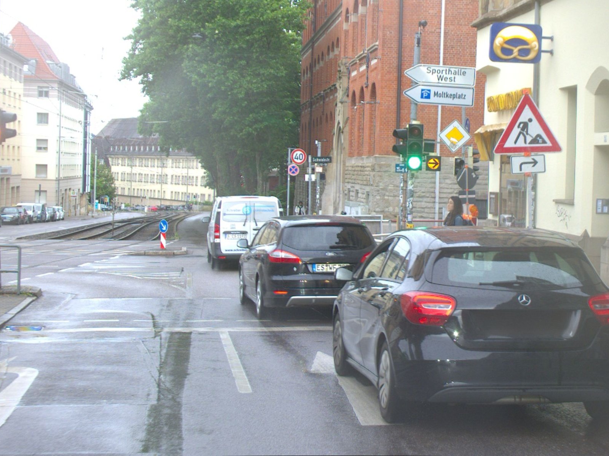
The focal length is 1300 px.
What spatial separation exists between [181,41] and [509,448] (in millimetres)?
67437

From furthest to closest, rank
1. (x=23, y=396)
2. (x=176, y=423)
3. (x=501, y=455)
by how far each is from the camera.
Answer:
(x=23, y=396) → (x=176, y=423) → (x=501, y=455)

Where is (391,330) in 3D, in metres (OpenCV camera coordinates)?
(0.59, 0.69, 8.78)

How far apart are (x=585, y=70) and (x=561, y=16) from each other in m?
2.00

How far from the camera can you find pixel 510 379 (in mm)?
8626

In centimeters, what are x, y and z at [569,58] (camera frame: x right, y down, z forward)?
(454, -290, 2230)

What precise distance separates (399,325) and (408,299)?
0.19 m

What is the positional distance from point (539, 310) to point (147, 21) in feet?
241

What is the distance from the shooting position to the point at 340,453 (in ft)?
27.4

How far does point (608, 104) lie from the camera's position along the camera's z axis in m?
20.5

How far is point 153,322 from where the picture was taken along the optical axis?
1797 cm

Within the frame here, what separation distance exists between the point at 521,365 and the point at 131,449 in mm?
2643

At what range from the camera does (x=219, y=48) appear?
72.0 m

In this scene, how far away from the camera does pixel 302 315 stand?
17836mm

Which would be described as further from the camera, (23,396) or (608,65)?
(608,65)

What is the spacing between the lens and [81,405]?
1029 centimetres

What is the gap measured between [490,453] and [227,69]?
6485cm

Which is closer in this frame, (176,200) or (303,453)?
(303,453)

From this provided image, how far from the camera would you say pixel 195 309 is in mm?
20077

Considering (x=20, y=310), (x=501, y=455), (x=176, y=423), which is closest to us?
(x=501, y=455)

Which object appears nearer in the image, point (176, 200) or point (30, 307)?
point (30, 307)

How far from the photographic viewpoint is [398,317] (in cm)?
879

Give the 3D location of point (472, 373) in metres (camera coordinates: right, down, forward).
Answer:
(1.11, 0.96, 8.59)
